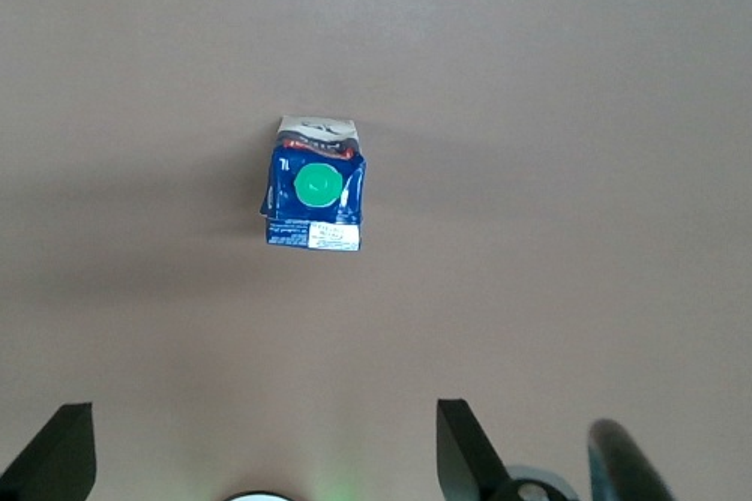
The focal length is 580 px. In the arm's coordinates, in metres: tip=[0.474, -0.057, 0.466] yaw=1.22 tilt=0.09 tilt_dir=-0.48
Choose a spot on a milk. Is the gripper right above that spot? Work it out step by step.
Milk: at (315, 206)
Going straight down, the gripper lands at: (289, 204)
Gap right in the image ≈ 0.020 m
Gap up in the image ≈ -0.001 m
Image right, in the arm's axes = (cos(yaw), sin(yaw)) = (cos(1.22), sin(1.22)) = (0.344, 0.939)
Image up, in the arm's axes = (-sin(yaw), cos(yaw)) = (-0.939, 0.344)
Move = gap right · image right + gap up · image up = 0.020 · (0.344, 0.939) + (-0.001) · (-0.939, 0.344) = (0.008, 0.018) m
New position = tip + move = (0.474, -0.057) + (0.008, 0.018) = (0.482, -0.039) m
Length of the move = √(0.008² + 0.018²) = 0.01970 m
Lined up (within 0.02 m)? 0.01970 < 0.02, so yes
